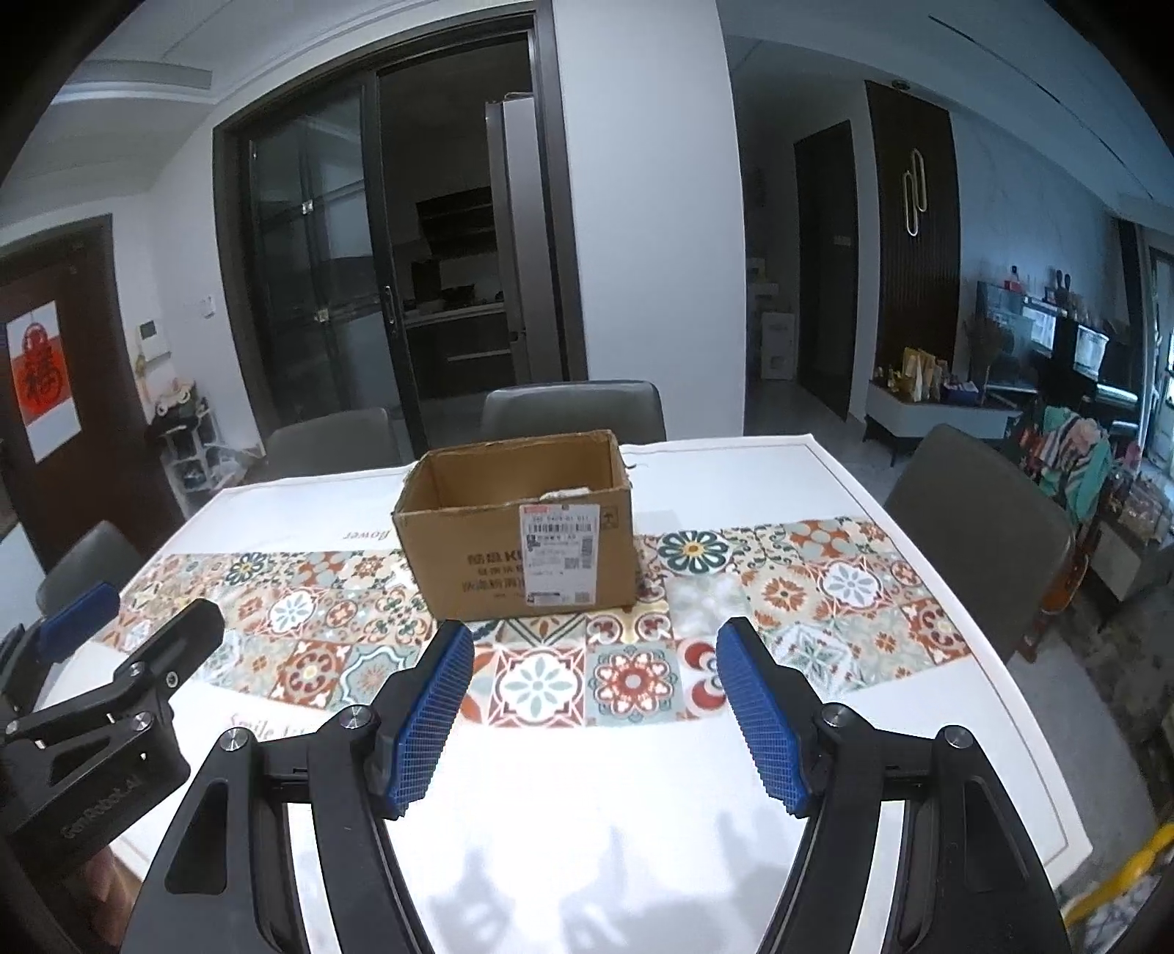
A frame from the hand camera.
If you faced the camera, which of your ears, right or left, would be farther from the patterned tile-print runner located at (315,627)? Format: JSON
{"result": "left"}
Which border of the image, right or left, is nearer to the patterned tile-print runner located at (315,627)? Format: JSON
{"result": "left"}
